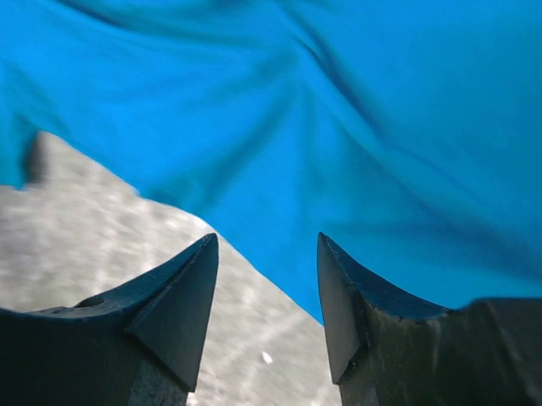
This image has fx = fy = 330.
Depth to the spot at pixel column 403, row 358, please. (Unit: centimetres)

Around 5.2 centimetres.

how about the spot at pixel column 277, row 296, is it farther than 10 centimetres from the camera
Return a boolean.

True

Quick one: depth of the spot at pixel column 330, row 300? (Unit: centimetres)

Around 10.7 centimetres.

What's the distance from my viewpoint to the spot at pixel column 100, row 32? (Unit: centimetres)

Around 22.5 centimetres.

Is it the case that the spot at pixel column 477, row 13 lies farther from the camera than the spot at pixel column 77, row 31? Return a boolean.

False

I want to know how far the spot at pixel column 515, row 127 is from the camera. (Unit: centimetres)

Around 15.2 centimetres.

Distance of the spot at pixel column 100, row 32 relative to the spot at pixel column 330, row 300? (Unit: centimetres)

Around 23.5 centimetres.

